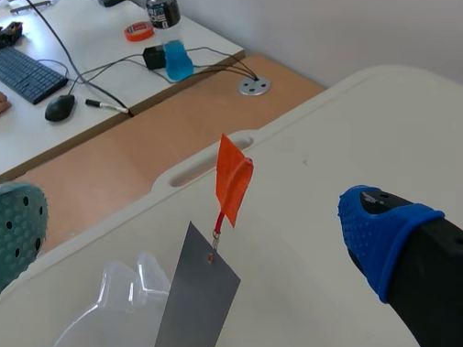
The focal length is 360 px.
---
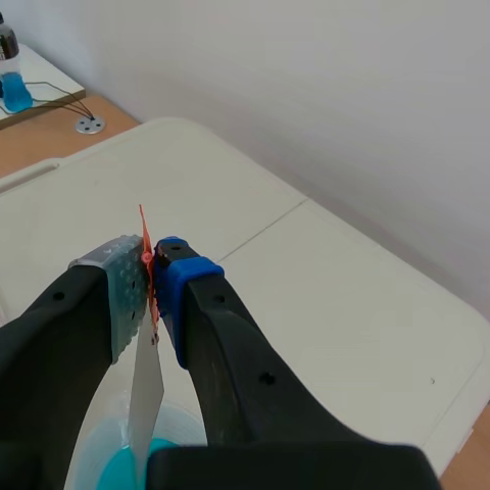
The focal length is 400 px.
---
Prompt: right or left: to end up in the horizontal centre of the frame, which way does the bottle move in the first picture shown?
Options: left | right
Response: right

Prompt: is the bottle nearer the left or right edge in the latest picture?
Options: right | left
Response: left

